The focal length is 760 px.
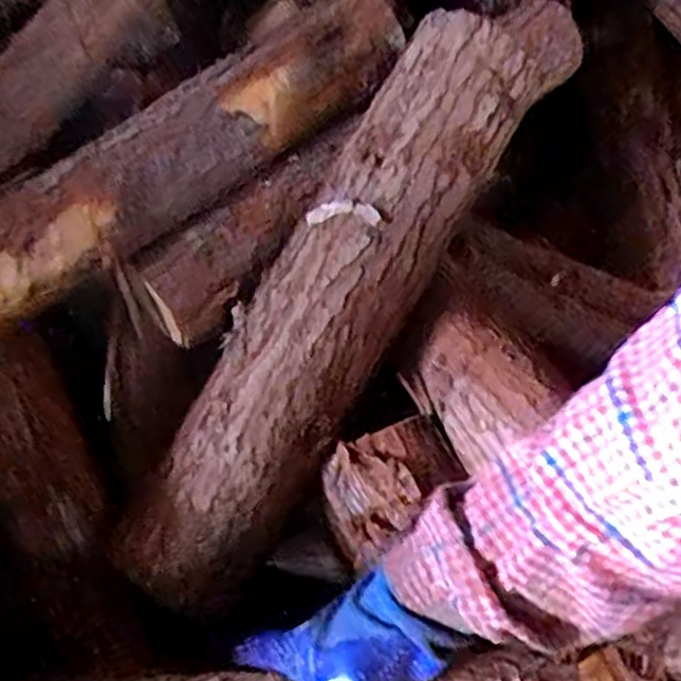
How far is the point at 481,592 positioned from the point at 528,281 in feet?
1.669

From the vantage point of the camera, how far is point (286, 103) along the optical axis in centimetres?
66.1

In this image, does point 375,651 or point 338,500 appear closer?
point 375,651

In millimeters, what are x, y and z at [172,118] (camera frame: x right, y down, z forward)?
(-132, -174, 598)

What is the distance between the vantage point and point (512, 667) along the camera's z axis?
0.435 metres

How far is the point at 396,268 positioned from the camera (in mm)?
570

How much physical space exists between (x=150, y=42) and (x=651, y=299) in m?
0.622

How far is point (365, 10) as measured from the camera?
27.77 inches

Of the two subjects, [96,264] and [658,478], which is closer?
[658,478]

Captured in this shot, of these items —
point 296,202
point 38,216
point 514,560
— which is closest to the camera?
point 514,560

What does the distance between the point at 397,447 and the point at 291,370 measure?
0.333ft

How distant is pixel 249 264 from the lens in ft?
2.041

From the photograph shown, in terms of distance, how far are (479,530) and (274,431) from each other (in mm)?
203

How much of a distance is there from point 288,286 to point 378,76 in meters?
0.233

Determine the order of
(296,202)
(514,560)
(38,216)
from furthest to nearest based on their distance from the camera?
(296,202) → (38,216) → (514,560)

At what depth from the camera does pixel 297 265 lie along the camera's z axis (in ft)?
1.888

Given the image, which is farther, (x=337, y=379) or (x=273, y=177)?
(x=273, y=177)

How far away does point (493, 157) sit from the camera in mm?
607

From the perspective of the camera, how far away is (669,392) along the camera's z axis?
31.6 centimetres

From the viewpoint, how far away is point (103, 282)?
23.88 inches

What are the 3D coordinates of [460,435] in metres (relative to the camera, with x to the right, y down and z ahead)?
(0.091, 0.072, 0.582)

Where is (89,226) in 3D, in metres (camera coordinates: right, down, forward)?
(-0.194, -0.088, 0.583)

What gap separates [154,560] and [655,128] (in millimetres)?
733
